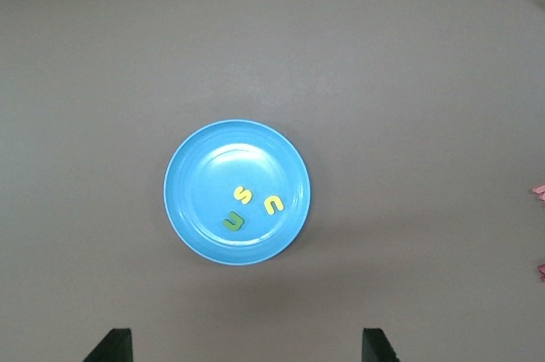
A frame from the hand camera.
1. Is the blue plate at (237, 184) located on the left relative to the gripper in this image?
Yes.
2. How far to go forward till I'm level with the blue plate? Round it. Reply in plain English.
Estimated 38 centimetres.
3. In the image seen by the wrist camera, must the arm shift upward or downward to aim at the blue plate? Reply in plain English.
Up, in its own frame.
